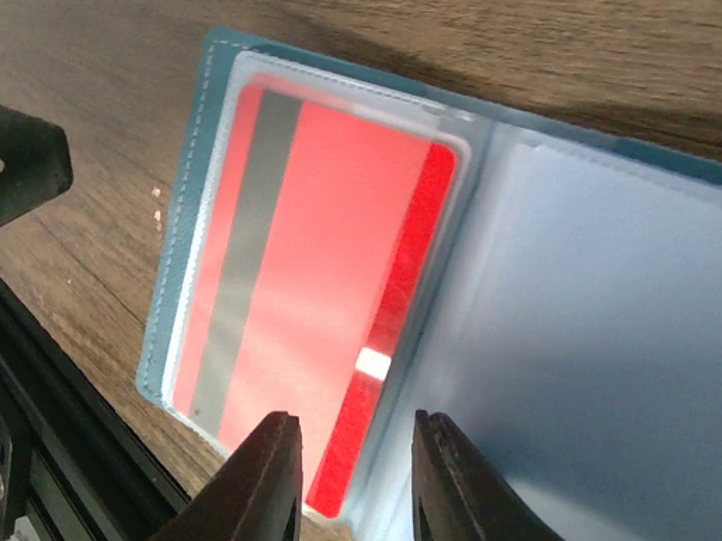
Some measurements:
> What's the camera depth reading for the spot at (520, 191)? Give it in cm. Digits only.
9.1
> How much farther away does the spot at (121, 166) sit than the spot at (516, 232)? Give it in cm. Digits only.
10.9
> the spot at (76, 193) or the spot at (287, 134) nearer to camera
spot at (287, 134)
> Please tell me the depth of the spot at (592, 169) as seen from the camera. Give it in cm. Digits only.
8.5
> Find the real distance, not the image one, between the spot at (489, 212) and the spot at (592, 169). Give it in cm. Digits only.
1.8
